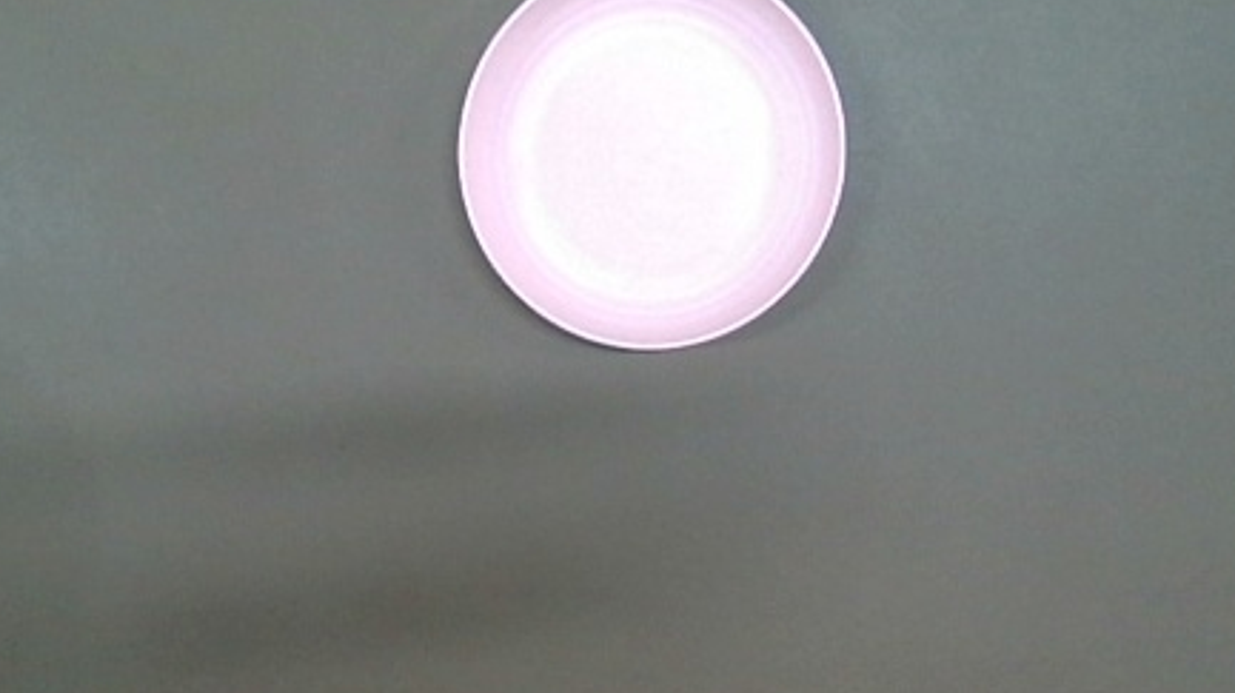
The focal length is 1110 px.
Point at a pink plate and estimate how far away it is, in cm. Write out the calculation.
Position in the image: (654, 129)
Edges: (460, 151), (842, 151)
Apparent span = 842 - 460 = 382 px
Physical span ≈ 19.5 cm
Depth = focal length × physical span / apparent span = 1110 × 19.5 / 382 = 56.7 cm
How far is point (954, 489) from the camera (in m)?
0.611
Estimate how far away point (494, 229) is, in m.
0.578
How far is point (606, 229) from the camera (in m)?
0.584
